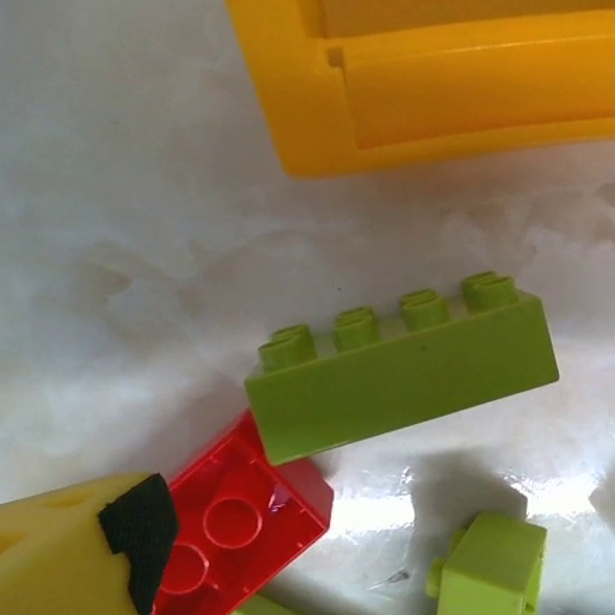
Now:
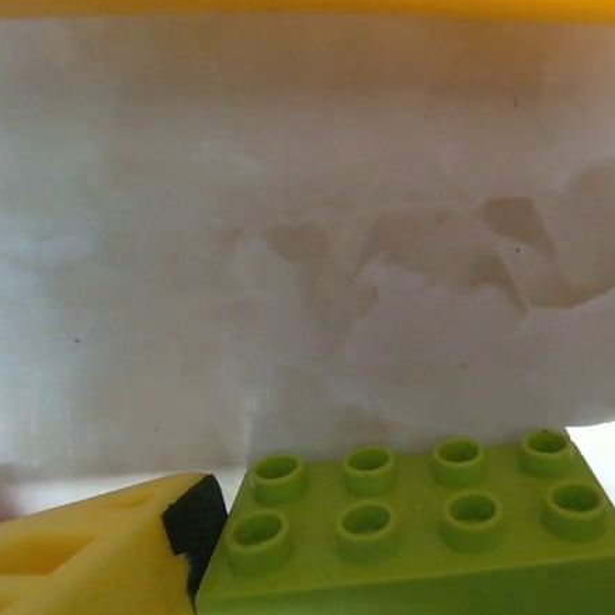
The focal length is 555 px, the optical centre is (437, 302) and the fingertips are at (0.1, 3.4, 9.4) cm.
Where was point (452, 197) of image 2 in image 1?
[580, 183]
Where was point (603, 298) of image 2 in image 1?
out of view
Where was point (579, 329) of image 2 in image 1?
out of view
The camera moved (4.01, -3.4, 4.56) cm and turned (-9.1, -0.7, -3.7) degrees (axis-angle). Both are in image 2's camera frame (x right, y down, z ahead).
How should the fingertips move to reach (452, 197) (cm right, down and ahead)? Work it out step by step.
Match in image 1: (580, 183)
Lens distortion: small
With the camera's turn undone = (580, 183) rotated by (9.1, 0.7, 3.7) degrees = (605, 97)
Parallax in x = 605 - 452 = 153 px
Pixels from centre = 605 - 437 = 168 px
Depth = (focal length × move right - pixels from centre × move ahead) / parallax = (555 × 4.01 - 168 × 4.56) / 153 = (2225.55 - 766.08) / 153 = 1459.47 / 153 = 9.5 cm
Right of the camera = (x - centre x) × depth / focal length = (452 - 437) × 9.5 / 555 = 0.3 cm
Down from the camera = (y - centre y) × depth / focal length = (197 - 302) × 9.5 / 555 = -1.8 cm
Offset = (right, down, depth) - fingertips = (0.3, -1.8, 9.5) - (0.1, 3.4, 9.4) = (0.2, -5.2, 0.1) cm
Would the fingertips close on that exact spot? no
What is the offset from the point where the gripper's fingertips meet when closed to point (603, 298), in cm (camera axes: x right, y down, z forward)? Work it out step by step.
Match in image 1: out of view, so can't triangulate
Estimated depth ≈ 10.1 cm
Right of the camera = (x - centre x) × depth / focal length = (603 - 437) × 10.1 / 555 = 3.0 cm
Down from the camera = (y - centre y) × depth / focal length = (298 - 302) × 10.1 / 555 = -0.1 cm
Offset = (right, down, depth) - fingertips = (3.0, -0.1, 10.1) - (0.1, 3.4, 9.4) = (2.9, -3.5, 0.7) cm
Would the fingertips close on that exact spot? no
